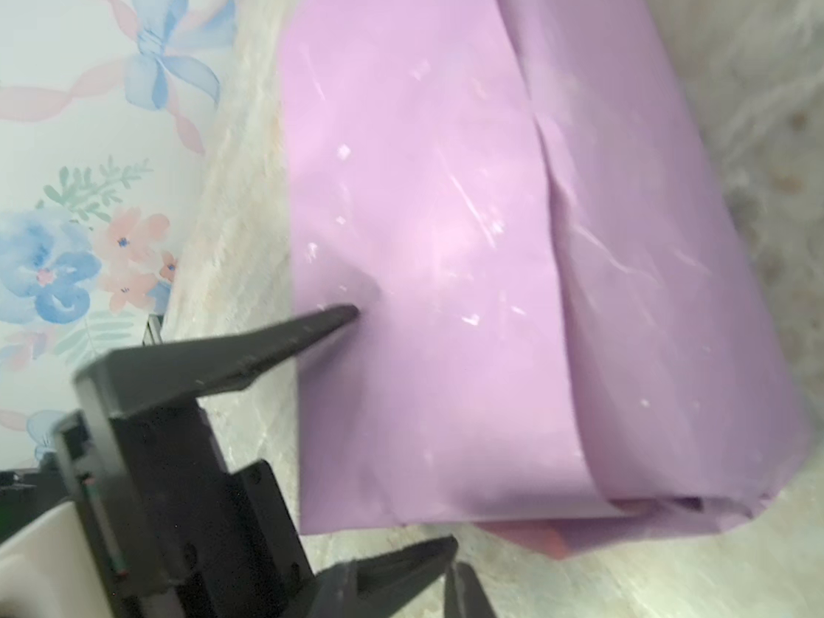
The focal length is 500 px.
Seen from the wrist camera, the paper at x=553, y=388 is offset from the fingertips by 3.2 centimetres right.
In the pointing direction, the distance still to close between the jaws and the paper at x=553, y=388 is 2.1 centimetres.
In the wrist camera frame, the gripper points at the paper at x=553, y=388 by going up.
